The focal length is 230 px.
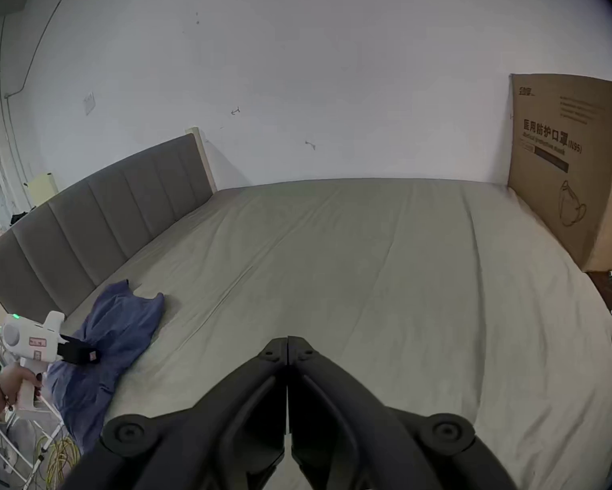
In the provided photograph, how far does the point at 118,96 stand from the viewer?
0.967 meters

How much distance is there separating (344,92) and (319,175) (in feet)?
1.296

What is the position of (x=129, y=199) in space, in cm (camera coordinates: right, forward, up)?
(-68.1, 69.6, 18.2)

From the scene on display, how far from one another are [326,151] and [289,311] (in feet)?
2.559

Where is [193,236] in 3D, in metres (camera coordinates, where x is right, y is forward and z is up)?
(-0.396, 0.737, 0.029)

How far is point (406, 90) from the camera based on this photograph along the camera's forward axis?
2.333 feet

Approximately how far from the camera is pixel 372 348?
1.033 feet

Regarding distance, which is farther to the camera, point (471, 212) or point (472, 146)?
point (472, 146)

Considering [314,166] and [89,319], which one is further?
[314,166]

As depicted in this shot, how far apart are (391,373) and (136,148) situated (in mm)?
1805

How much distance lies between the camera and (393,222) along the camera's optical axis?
0.612 meters

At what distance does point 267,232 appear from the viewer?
673 millimetres

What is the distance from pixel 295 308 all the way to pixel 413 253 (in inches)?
11.61

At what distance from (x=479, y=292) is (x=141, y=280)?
0.852 metres

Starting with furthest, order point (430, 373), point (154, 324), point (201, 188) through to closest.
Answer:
1. point (201, 188)
2. point (154, 324)
3. point (430, 373)

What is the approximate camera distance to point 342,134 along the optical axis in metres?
0.892

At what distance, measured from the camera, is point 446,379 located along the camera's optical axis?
9.66 inches

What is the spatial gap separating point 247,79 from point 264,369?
3.677 feet

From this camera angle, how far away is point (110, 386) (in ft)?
0.857

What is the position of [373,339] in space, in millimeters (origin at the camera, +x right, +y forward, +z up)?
(108, 328, -147)

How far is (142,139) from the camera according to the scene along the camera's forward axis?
1.140m

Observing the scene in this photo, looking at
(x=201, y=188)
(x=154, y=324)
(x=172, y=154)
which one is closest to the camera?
(x=154, y=324)

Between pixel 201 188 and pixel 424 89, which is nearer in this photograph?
pixel 424 89
